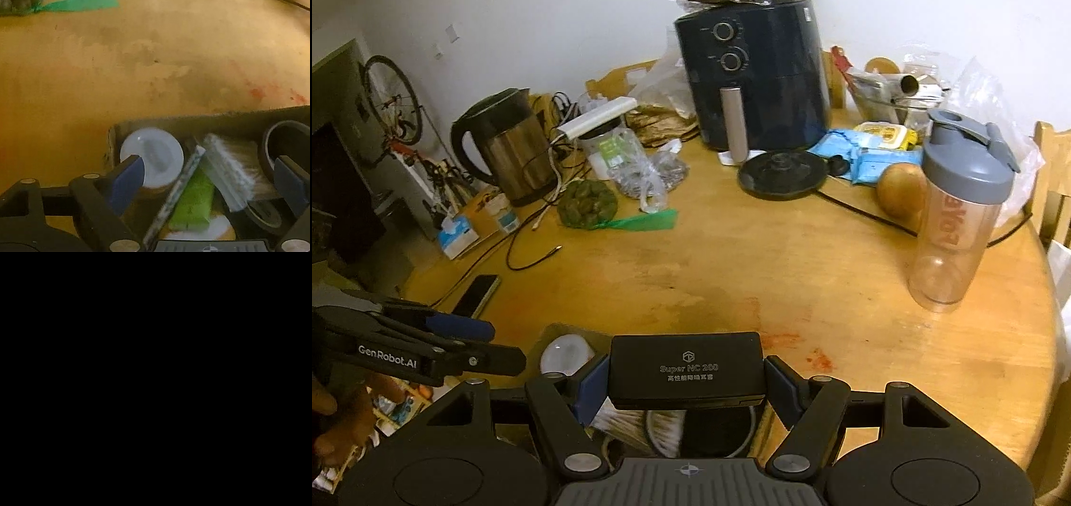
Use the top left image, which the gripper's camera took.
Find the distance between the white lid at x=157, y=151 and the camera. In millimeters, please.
235mm

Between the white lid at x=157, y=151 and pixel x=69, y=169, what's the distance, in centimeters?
11.3cm

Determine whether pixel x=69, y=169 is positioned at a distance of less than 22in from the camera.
yep

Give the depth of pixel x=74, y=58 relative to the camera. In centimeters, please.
36.2cm

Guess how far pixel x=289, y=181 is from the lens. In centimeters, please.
11.6cm

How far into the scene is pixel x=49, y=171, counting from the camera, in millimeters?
293mm

